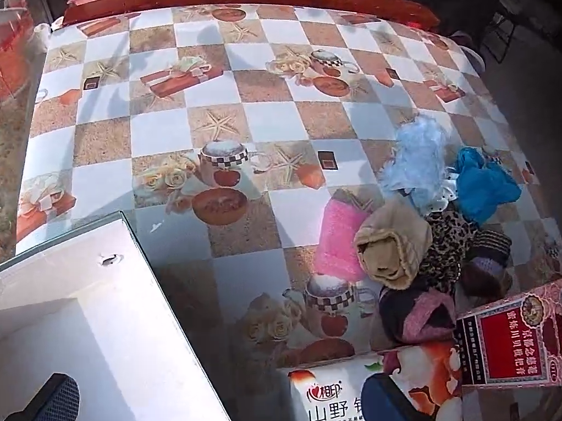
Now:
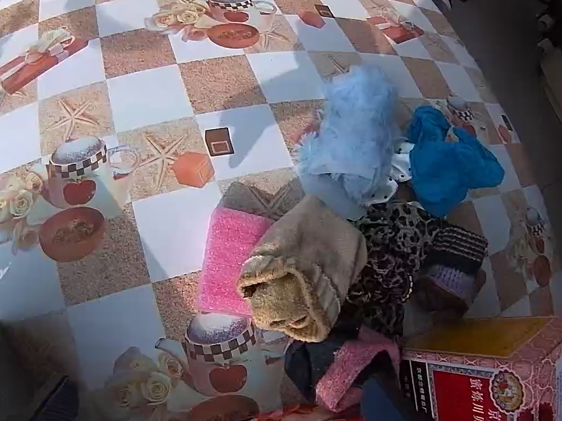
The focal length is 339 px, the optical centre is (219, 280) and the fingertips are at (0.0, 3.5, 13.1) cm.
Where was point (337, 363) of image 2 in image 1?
[418, 305]
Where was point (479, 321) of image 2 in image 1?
[508, 295]
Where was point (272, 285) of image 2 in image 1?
[378, 244]
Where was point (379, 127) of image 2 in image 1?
[436, 159]
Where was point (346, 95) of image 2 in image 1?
[412, 138]
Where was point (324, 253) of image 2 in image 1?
[407, 230]
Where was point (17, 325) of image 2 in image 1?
[166, 268]
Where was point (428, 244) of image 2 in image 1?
[470, 240]
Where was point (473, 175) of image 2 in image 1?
[499, 192]
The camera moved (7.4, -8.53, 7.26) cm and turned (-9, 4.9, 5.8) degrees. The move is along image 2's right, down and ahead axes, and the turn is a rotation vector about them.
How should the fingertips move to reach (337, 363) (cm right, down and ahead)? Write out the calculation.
Same point in image 1: (418, 305)
Lens distortion: large, but it has little effect on this depth
Corrected for the turn = (418, 305) rotated by (9, -4.9, -5.8) degrees = (380, 234)
Shift in y = 234 - 363 = -129 px
Pixels from centre = 234 - 280 = -46 px
Depth = (focal length * move down - pixels from centre * move ahead) / shift = (339 * (-8.53) - (-46) * 7.26) / (-129) = (-2891.67 - (-333.96)) / (-129) = -2557.71 / (-129) = 19.8 cm
Right of the camera ~ 7.4 cm
Down from the camera ~ 5.2 cm
From the fingertips = (right, down, depth) - fingertips = (7.4, 5.2, 19.8) - (0.0, 3.5, 13.1) = (7.4, 1.7, 6.7) cm
Between the fingers? no
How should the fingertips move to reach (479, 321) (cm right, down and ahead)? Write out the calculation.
Same point in image 1: (508, 295)
Lens distortion: too large to triangulate
Depth by eye ~ 20.2 cm
Right of the camera ~ 20.0 cm
Down from the camera ~ 3.2 cm
From the fingertips = (right, down, depth) - fingertips = (20.0, 3.2, 20.2) - (0.0, 3.5, 13.1) = (20.0, -0.3, 7.1) cm
Between the fingers? no
